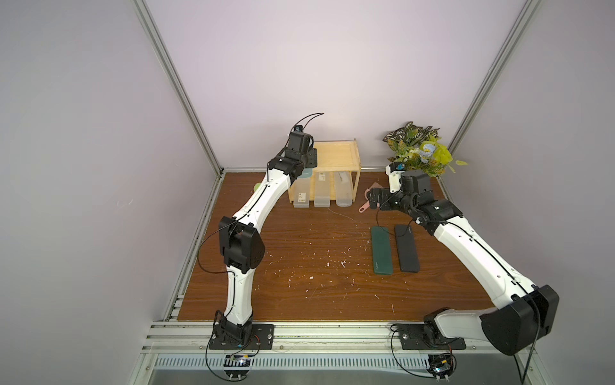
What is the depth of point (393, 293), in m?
0.838
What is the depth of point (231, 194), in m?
1.139
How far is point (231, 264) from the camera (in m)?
0.579
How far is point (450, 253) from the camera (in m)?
0.516
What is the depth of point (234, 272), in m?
0.576
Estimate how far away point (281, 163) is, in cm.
64.7
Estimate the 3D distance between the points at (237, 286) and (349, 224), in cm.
56.4
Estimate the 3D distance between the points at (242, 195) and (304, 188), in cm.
30.4
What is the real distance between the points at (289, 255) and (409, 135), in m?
0.730
